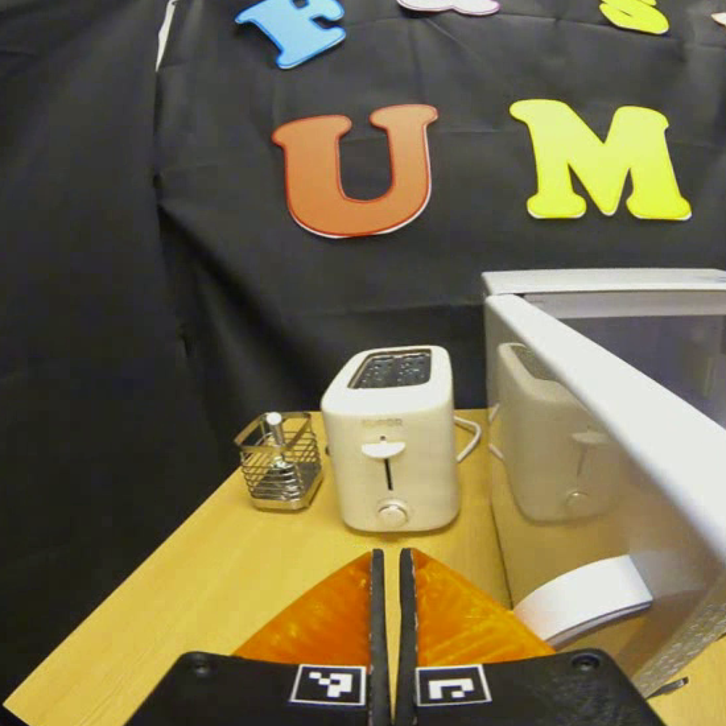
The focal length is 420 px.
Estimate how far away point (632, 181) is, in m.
0.62
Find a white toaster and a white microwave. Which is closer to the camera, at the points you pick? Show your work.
White toaster: at (387, 405), depth ≈ 34.3 cm
White microwave: at (716, 330), depth ≈ 39.6 cm
Depths: 34.3 < 39.6
Closer to the camera: white toaster
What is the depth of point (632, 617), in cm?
9.0
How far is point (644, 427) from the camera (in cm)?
10.9
